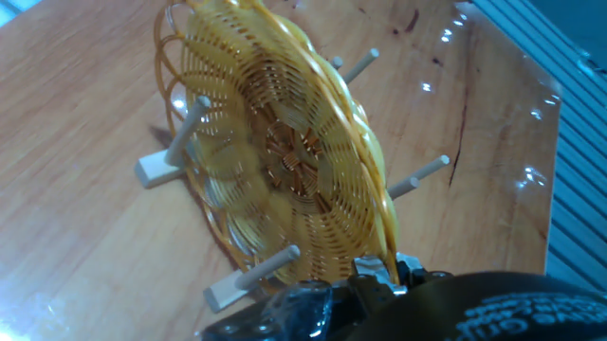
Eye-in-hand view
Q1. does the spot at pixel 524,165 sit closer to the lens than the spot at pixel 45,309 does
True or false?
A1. False.

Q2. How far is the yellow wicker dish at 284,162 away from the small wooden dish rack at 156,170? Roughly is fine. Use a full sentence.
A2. distance from the yellow wicker dish at 284,162 to the small wooden dish rack at 156,170 is roughly 0.14 metres

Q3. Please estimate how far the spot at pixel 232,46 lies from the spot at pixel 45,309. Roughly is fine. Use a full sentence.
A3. The estimated distance from the spot at pixel 45,309 to the spot at pixel 232,46 is 0.21 metres.

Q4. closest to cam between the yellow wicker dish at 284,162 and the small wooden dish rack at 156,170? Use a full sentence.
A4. In this photo, of the yellow wicker dish at 284,162 and the small wooden dish rack at 156,170, the one closer to the camera is the yellow wicker dish.

